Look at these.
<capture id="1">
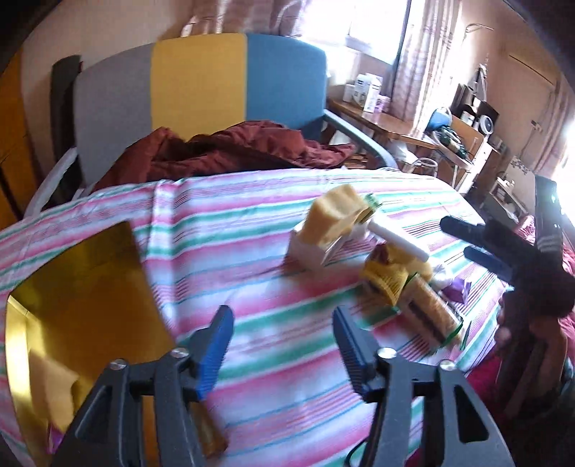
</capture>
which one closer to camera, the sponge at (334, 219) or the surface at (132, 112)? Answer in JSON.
{"result": "sponge at (334, 219)"}
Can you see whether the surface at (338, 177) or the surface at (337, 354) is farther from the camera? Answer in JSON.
{"result": "surface at (338, 177)"}
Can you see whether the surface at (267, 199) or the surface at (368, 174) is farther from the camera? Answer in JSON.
{"result": "surface at (368, 174)"}
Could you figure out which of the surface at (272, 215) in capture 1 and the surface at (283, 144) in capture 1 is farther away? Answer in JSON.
{"result": "surface at (283, 144) in capture 1"}
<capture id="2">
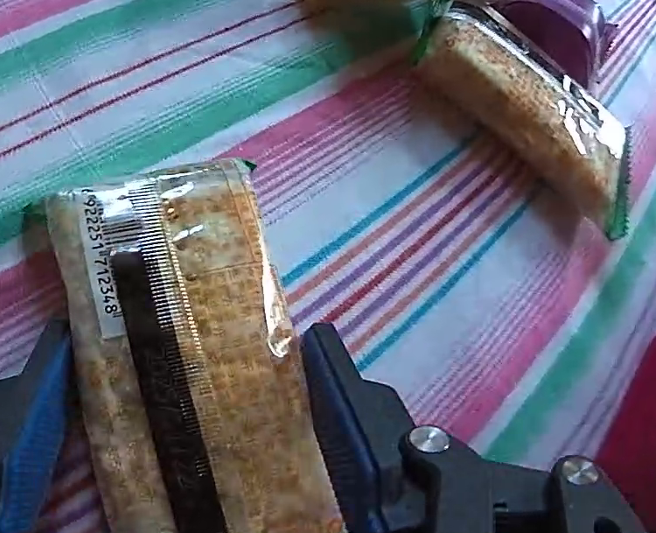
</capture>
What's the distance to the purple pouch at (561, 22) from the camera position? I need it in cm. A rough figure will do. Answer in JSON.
{"result_cm": 20}
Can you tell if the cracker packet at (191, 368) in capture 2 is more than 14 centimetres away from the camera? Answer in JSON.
{"result": false}
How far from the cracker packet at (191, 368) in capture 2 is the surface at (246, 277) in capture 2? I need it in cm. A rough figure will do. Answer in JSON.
{"result_cm": 2}
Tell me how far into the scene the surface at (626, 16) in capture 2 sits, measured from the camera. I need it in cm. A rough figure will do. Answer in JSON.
{"result_cm": 30}
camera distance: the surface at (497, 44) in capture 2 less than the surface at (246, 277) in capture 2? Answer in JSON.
{"result": false}
